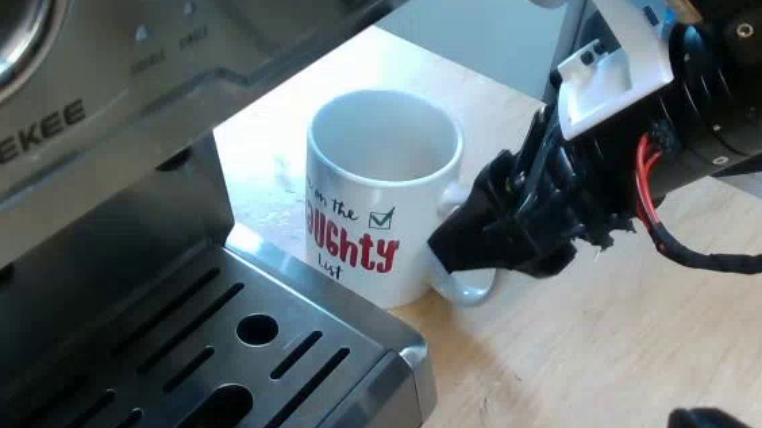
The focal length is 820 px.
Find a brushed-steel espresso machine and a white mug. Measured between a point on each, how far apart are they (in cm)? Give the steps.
Brushed-steel espresso machine: at (170, 398), depth ≈ 34.2 cm
White mug: at (384, 149), depth ≈ 46.6 cm
Gap across the image ≈ 15.5 cm
Depth gap = 46.6 - 34.2 = 12.4 cm
Straight-line distance = sqrt(gap across the image^2 + depth gap^2) = sqrt(15.5^2 + 12.4^2) = 19.8 cm
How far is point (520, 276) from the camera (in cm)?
48.8
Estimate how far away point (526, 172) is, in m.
0.352
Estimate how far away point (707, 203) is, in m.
0.549
